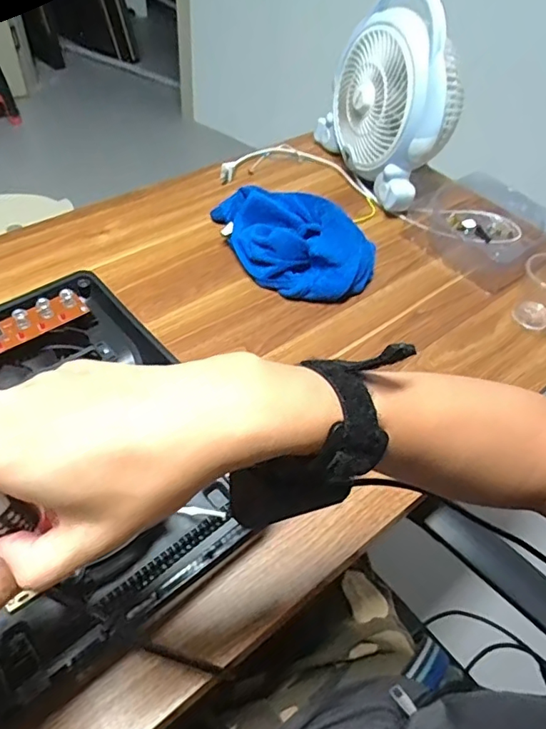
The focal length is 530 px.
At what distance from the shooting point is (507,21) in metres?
1.020

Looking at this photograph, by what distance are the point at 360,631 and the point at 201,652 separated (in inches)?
8.52

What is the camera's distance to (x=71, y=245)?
702mm

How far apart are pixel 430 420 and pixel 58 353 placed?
401 mm

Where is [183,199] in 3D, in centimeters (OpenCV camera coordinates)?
(-13.3, -24.7, 78.9)

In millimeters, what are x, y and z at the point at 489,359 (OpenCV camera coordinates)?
(251, -6, 615)

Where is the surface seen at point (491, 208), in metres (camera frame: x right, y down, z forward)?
(0.353, -0.253, 0.853)

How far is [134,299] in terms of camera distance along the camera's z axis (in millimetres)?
635

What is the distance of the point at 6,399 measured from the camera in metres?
0.225

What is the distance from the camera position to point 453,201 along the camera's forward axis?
918 mm

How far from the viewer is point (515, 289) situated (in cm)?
66.9

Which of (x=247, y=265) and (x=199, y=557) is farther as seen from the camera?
(x=247, y=265)

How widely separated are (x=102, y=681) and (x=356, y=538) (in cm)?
22.4

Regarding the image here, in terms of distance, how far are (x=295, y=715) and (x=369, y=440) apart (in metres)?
0.375

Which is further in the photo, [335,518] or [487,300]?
[487,300]

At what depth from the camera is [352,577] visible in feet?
2.033

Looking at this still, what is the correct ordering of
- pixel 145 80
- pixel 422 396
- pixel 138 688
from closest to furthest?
pixel 422 396
pixel 138 688
pixel 145 80

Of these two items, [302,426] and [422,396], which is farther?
[422,396]

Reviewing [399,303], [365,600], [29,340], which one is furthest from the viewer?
[399,303]

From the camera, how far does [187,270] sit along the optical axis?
0.685 m

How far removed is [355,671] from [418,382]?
1.207 feet

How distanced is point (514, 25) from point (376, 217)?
55.7 centimetres

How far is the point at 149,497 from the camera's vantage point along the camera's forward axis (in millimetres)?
224
